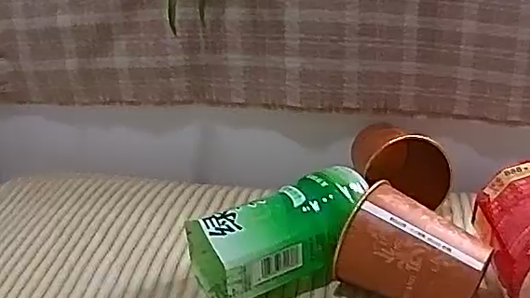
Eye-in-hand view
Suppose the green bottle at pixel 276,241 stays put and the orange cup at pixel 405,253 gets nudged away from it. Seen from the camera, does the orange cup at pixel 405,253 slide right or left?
right
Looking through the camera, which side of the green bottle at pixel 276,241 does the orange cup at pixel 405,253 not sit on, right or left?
left
